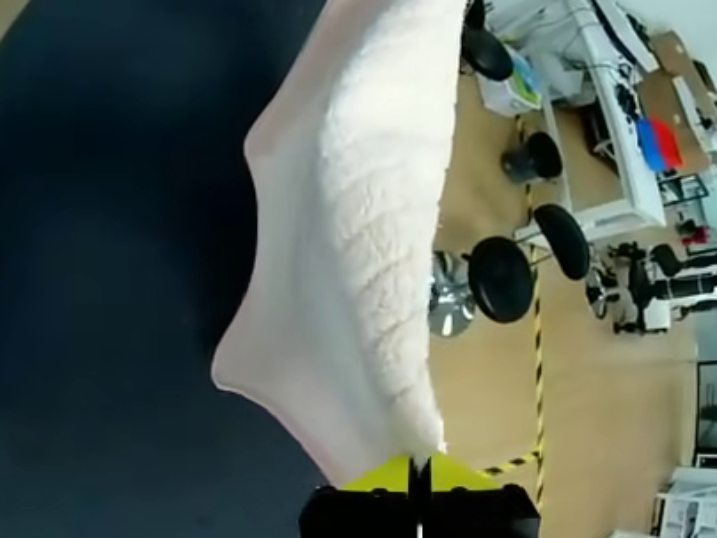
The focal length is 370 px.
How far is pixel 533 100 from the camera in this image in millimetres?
1900

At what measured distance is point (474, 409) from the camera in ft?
4.91

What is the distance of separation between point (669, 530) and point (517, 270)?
11.115 feet

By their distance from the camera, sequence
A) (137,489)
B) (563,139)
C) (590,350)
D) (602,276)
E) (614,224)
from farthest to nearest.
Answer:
(563,139) → (602,276) → (590,350) → (614,224) → (137,489)

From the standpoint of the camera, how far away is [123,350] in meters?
0.38

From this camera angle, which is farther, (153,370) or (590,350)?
(590,350)

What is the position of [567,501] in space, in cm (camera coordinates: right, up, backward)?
(118.8, -135.0, -162.4)

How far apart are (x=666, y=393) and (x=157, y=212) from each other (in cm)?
397.9

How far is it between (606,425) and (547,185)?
166.2 cm

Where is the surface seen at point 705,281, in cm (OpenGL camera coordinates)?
(240.8, 1.7, -179.5)

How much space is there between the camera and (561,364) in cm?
182.9

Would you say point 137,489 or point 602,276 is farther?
point 602,276

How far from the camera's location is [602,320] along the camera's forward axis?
2129 mm

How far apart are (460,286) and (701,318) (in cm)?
433.1

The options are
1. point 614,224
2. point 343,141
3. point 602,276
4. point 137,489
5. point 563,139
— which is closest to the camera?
point 343,141

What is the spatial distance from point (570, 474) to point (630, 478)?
3.316 feet

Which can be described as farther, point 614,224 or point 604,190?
point 604,190

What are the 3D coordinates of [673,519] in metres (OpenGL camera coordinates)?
(2.889, -2.291, -1.949)

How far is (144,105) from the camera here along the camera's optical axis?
0.44 meters

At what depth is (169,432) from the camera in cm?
37.8

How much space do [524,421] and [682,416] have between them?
295.9cm

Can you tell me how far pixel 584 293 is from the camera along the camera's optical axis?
2.09 m

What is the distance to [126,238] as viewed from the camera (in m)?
0.41
